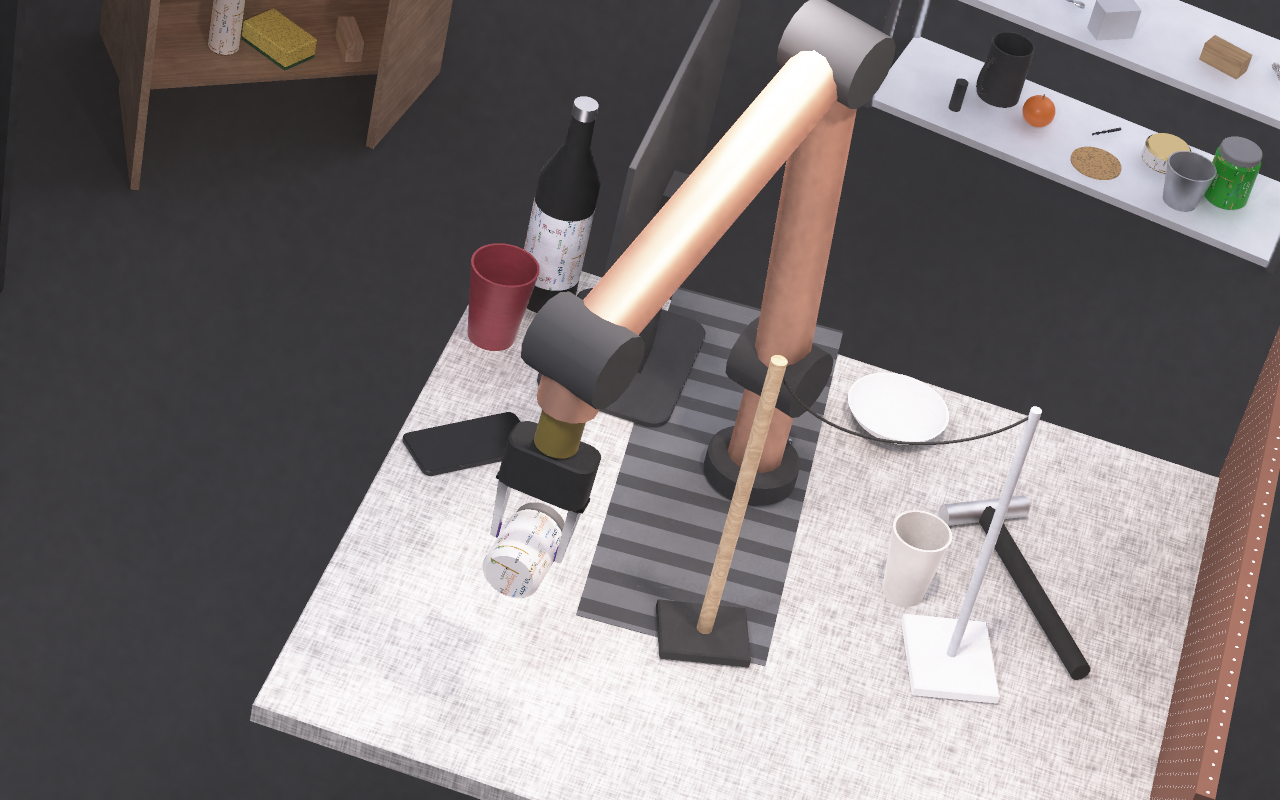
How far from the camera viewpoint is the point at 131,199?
5.366 metres

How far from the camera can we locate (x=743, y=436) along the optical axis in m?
3.924

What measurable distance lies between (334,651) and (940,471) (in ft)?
2.769

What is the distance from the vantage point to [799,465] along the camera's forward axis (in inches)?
156.51

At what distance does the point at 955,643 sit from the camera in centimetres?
378.2

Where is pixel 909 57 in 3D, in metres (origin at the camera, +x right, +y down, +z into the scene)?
(0.494, -0.628, 6.079)

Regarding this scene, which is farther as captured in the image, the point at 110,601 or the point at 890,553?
the point at 110,601

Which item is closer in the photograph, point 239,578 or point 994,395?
point 239,578

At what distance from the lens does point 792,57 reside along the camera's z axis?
11.498 feet

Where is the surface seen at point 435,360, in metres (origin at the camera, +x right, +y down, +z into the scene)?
(-0.321, -0.062, 5.204)

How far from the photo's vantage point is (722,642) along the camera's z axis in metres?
3.745

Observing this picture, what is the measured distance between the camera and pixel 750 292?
548.5 cm

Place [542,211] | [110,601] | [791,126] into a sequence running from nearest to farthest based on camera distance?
1. [791,126]
2. [542,211]
3. [110,601]

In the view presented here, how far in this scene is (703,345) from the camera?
4.166 metres

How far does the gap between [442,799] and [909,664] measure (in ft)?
3.141

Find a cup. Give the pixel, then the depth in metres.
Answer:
[499, 294], 4.010 metres

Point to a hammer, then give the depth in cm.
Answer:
(1021, 574), 391.7 cm

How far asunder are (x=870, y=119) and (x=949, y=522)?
205.9cm

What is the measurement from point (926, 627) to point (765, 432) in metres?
0.405
